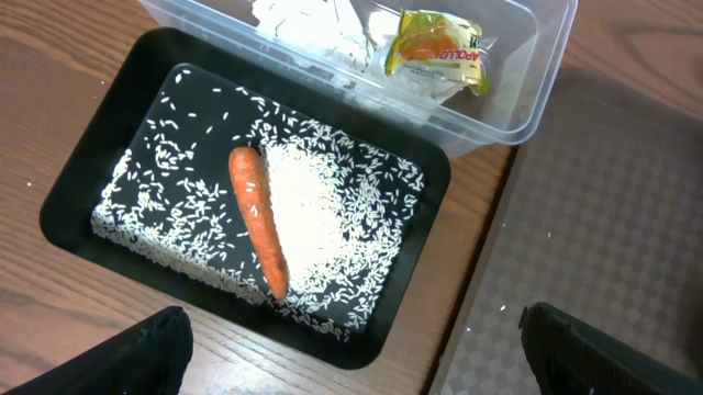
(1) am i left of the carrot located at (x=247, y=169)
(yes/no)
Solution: no
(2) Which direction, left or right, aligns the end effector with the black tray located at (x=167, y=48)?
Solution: left
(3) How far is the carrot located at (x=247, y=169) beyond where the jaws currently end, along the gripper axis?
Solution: 19.5 centimetres
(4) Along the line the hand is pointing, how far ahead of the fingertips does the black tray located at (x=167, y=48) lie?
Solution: 25.2 centimetres
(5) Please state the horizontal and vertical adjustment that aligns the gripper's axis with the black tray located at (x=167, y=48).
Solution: 15.7 centimetres left; 5.4 centimetres up
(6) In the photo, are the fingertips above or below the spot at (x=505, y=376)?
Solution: above
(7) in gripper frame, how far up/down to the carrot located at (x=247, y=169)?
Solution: 3.3 centimetres down
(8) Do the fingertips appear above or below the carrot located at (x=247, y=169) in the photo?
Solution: below
